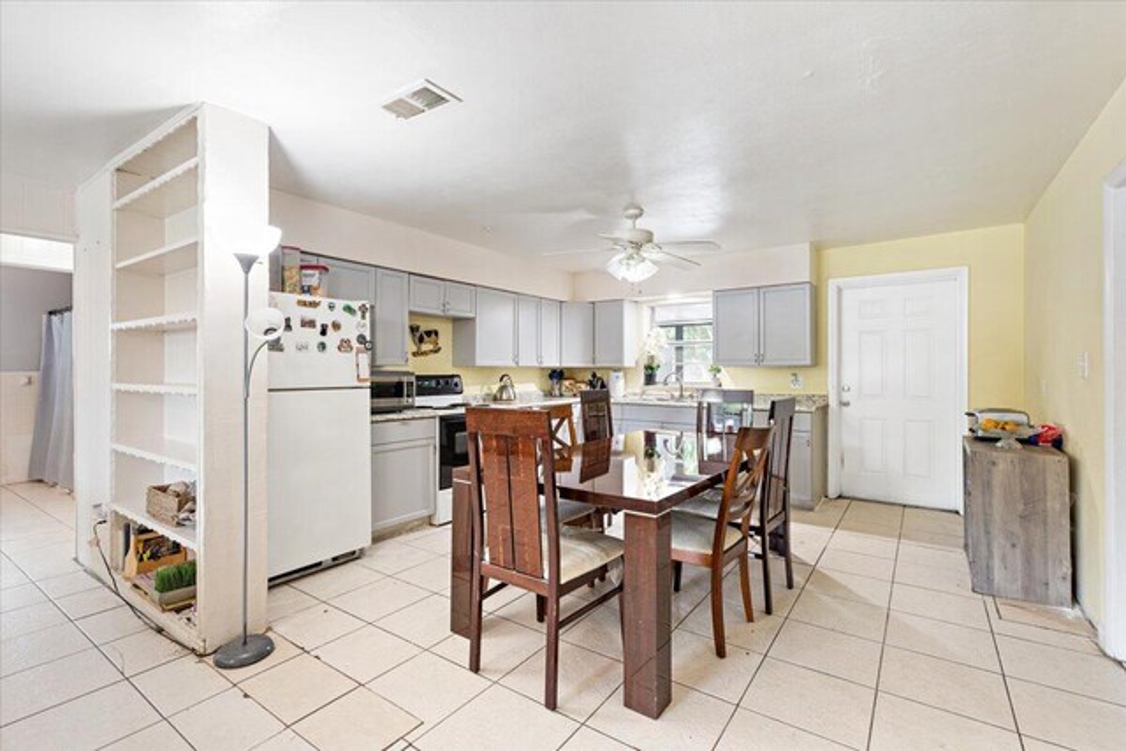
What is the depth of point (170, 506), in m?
2.627
